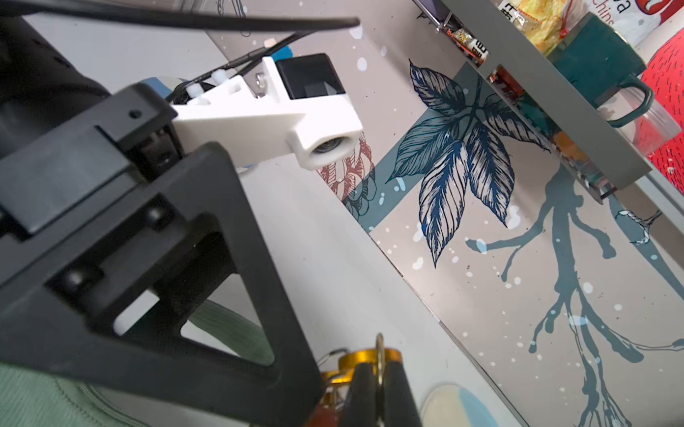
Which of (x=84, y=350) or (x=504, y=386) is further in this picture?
(x=504, y=386)

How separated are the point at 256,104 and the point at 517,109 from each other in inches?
13.52

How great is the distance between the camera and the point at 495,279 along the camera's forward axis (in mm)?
624

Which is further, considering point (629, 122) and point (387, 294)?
point (387, 294)

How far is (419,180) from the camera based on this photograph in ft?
2.114

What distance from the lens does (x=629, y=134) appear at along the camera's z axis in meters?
0.337

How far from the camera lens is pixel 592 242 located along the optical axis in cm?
51.2

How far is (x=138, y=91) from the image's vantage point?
0.338 ft

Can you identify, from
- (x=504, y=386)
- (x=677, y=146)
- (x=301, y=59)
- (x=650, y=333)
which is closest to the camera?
(x=301, y=59)

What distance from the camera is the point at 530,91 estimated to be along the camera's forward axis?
0.345 meters

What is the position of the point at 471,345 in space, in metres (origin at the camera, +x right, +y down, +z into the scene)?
(0.277, 0.257, 0.687)

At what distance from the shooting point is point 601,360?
1.841ft

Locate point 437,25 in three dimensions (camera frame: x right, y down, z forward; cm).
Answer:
(11.4, -20.7, 36.8)

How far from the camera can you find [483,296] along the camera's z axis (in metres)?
0.645

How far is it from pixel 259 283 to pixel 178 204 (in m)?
0.030

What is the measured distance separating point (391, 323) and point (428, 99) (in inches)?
14.97

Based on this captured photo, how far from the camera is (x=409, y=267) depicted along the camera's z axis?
0.698m

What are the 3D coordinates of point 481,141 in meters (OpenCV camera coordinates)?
(0.253, -0.122, 0.565)

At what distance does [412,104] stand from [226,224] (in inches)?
22.48

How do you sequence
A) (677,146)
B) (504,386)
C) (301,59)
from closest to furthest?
(301,59) → (677,146) → (504,386)

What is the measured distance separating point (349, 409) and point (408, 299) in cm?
57.9

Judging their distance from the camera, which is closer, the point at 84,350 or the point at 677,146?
the point at 84,350

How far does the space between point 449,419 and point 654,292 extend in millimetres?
376
